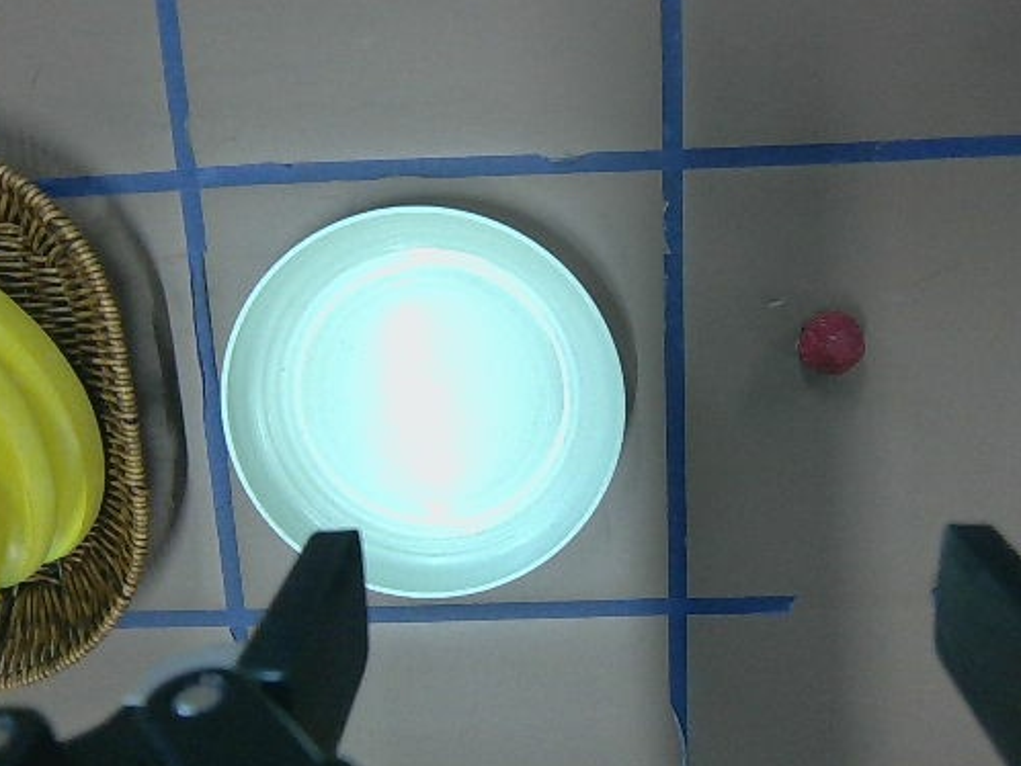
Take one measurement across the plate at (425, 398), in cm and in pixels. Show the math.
Physical size ≈ 19.8 cm
Opposite edges: (244, 304), (603, 493)
Size in pixels = √((603 - 244)² + (493 - 304)²) = 406 px
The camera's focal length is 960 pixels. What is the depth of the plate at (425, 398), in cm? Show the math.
Distance from the camera = focal length · physical size / size in pixels = 960 · 19.8 / 406 = 46.8 cm
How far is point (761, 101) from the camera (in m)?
0.459
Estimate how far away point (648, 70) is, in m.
0.457
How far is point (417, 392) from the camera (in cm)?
48.4
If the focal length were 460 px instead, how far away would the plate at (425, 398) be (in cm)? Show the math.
Distance from the camera = focal length · physical size / size in pixels = 460 · 19.8 / 406 = 22.4 cm
